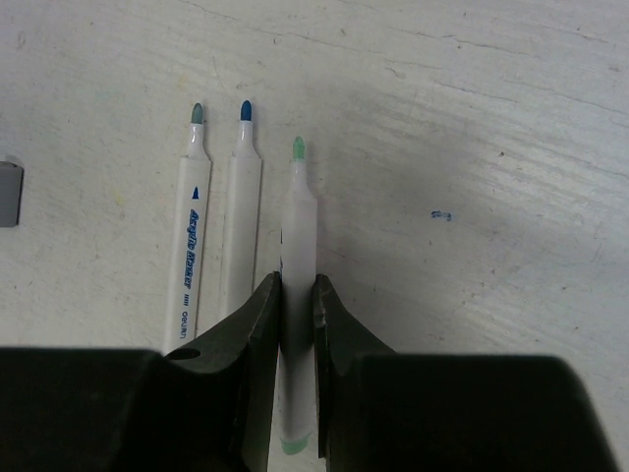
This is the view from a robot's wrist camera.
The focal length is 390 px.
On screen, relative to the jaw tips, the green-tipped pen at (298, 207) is higher.
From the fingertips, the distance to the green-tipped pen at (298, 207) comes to 1.3 inches.
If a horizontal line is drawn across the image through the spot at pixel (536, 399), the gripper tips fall above it.
